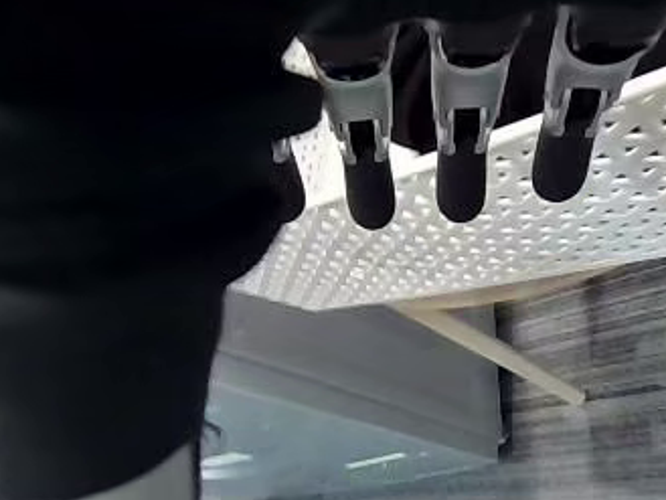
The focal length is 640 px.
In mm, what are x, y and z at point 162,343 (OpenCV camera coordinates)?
(-17, 9, 64)

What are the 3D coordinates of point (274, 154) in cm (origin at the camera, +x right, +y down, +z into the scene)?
(-0.6, -1.0, 6.9)

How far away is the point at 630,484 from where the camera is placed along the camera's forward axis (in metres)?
0.604

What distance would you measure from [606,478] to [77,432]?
0.674 metres

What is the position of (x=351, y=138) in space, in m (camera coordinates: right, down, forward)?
(0.004, -0.026, 0.152)

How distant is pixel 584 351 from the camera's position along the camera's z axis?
692mm

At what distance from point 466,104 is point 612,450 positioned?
0.597 m

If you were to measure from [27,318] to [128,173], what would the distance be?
0.015 meters

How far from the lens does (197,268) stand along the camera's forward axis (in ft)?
0.207

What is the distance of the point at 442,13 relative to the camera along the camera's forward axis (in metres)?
0.078

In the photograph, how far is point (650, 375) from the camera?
62.9 cm

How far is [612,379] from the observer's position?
65.7 cm

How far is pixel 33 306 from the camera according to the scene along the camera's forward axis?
56 millimetres

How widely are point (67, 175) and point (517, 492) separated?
0.730 metres

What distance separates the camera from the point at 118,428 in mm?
64

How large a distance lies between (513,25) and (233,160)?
0.068 metres

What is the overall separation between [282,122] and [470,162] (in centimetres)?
11.3

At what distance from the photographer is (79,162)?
5.3 centimetres
